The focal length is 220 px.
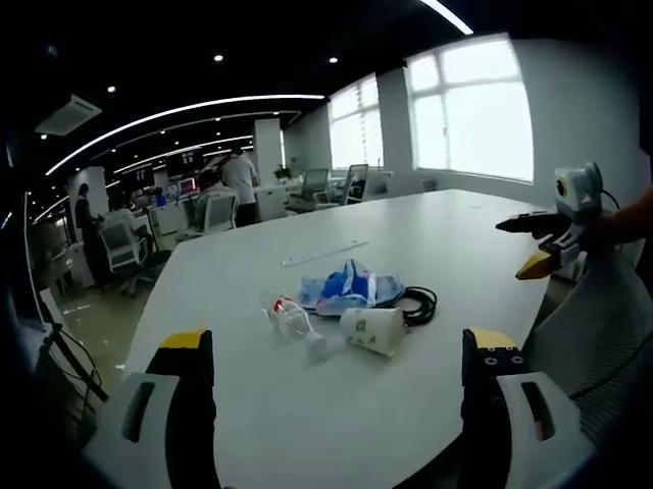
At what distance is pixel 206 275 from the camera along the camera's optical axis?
573 millimetres

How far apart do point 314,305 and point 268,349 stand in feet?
0.42

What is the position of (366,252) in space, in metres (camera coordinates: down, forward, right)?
(0.023, 0.655, 0.098)

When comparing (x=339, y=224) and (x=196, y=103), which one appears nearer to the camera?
(x=339, y=224)

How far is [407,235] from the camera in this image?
2.489 feet

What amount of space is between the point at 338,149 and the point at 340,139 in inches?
9.48

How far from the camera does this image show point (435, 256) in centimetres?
58.4

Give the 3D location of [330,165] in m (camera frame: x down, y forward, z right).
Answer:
(-1.844, 4.803, -0.106)

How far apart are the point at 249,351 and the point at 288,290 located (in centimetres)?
19.3

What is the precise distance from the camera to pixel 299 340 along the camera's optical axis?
13.09 inches

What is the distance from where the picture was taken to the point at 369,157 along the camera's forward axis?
361.1cm

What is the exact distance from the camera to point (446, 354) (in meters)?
0.27

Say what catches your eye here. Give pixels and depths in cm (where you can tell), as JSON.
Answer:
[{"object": "clear plastic bottle", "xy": [291, 319]}, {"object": "paper cup", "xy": [372, 330], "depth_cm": 27.5}, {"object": "long pale ruler", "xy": [324, 253], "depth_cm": 67.3}, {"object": "blue tissue pack", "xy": [350, 289], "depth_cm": 36.9}, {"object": "coiled black cable", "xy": [418, 305]}, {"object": "white table", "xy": [255, 408], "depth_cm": 20.6}]

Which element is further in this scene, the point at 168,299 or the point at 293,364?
the point at 168,299

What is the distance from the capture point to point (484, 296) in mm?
370

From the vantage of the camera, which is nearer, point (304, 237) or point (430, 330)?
point (430, 330)

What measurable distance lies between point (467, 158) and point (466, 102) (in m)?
0.71

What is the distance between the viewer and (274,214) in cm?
318.9
